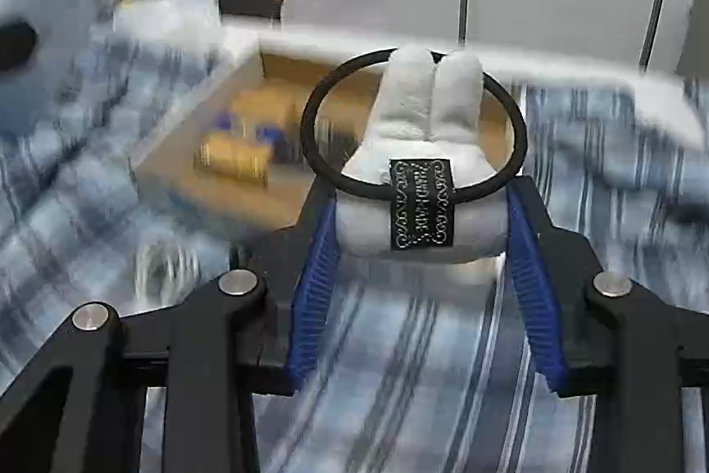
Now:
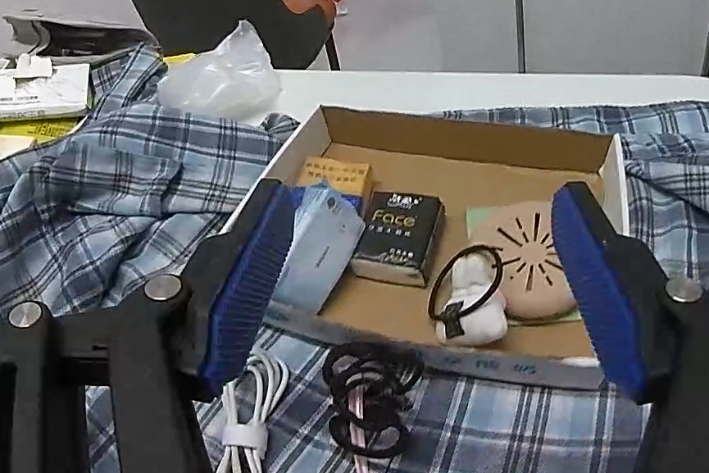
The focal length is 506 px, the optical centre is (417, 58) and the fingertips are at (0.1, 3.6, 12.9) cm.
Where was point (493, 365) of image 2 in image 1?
[384, 273]
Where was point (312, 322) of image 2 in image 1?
[224, 218]
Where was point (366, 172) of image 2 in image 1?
[290, 106]
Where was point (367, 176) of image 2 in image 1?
[291, 109]
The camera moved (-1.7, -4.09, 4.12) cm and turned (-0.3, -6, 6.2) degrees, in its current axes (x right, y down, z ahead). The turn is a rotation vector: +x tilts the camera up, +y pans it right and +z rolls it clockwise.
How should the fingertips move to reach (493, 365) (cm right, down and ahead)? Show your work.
In image 1: (384, 273)
Lens distortion: too large to triangulate
Estimated depth ≈ 22.0 cm
Right of the camera ≈ 3.8 cm
Down from the camera ≈ 15.6 cm
Offset = (right, down, depth) − fingertips = (3.8, 15.6, 22.0) − (0.1, 3.6, 12.9) = (3.7, 12.0, 9.1) cm
Between the fingers? no
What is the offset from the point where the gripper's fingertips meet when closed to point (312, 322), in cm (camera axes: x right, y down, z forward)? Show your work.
In image 1: (224, 218)
Lens distortion: too large to triangulate
Estimated depth ≈ 24.4 cm
Right of the camera ≈ -5.7 cm
Down from the camera ≈ 14.4 cm
Offset = (right, down, depth) − fingertips = (-5.7, 14.4, 24.4) − (0.1, 3.6, 12.9) = (-5.8, 10.8, 11.5) cm
Between the fingers? no
